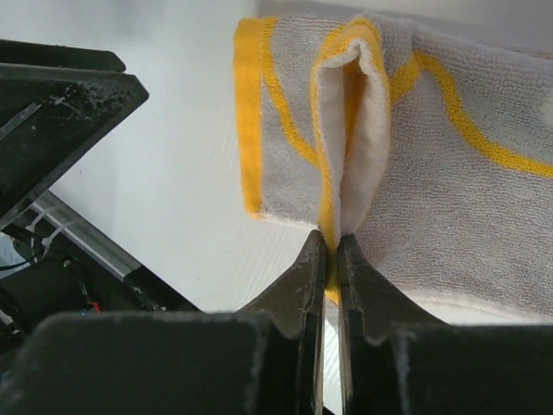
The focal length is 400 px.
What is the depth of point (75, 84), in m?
0.153
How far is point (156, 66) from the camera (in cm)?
26.6
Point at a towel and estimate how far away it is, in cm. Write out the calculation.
Position in the image: (515, 168)
Opposite edges: (465, 303), (511, 48)
Apparent size = √((511 − 465)² + (303 − 48)²) = 259 px
Real size ≈ 11.5 cm
Distance = focal length × real size / apparent size = 400 × 11.5 / 259 = 17.8 cm
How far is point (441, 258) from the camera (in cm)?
19.0
